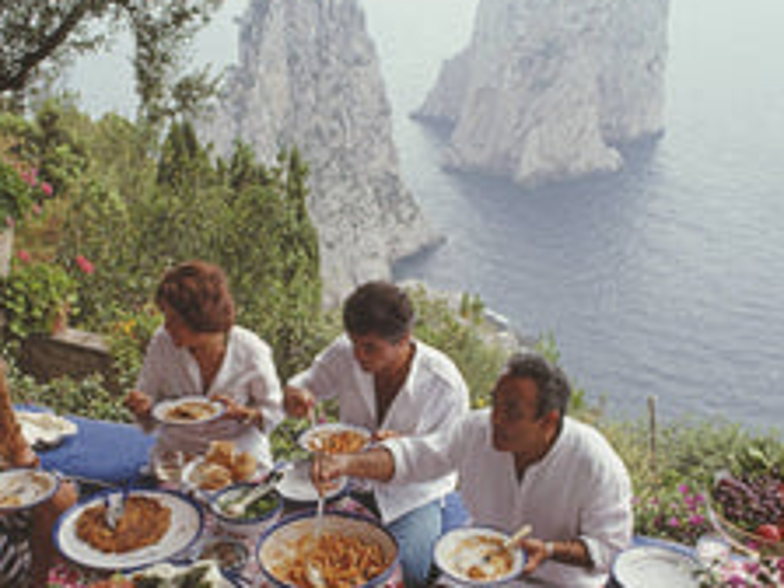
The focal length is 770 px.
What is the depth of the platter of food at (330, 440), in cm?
337.7
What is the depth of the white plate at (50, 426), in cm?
402.3
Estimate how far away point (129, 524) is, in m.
2.713
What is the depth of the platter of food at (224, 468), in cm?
309.8
